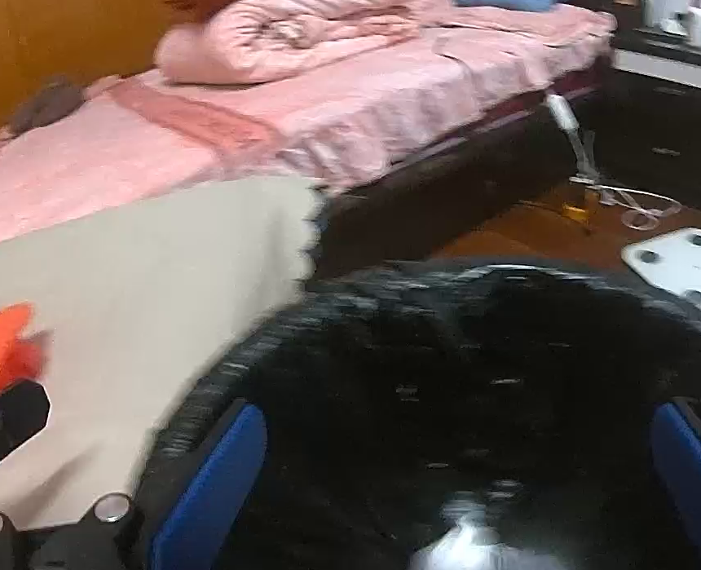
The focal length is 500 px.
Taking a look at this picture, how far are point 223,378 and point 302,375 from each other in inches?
1.89

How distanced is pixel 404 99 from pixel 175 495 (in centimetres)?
105.3

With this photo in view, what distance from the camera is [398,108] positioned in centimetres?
103.1

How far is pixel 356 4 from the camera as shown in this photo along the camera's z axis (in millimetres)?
1221

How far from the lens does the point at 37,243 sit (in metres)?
0.521

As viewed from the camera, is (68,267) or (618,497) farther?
(68,267)

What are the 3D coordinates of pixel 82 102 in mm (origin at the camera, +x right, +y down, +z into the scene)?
(-1108, -693, 1698)

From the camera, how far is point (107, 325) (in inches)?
14.49

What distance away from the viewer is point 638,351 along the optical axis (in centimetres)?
25.4

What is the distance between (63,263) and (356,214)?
0.682m

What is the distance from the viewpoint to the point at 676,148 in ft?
3.732

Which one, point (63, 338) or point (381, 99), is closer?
point (63, 338)

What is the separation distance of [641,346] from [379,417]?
0.165 m

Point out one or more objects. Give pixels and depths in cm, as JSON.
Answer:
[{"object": "pink bed", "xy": [312, 104], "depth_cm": 97.8}, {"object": "white scale", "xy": [695, 267], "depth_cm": 96.2}, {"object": "black nightstand", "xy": [695, 104], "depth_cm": 102.0}, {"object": "black round trash bin", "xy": [500, 324], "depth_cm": 29.2}]

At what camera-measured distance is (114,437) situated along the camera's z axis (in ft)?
0.897

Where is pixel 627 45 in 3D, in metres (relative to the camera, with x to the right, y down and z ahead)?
(0.738, -0.676, 1.114)

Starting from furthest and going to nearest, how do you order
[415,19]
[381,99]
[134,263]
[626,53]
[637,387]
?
[415,19] → [626,53] → [381,99] → [134,263] → [637,387]

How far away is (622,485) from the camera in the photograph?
26.5cm
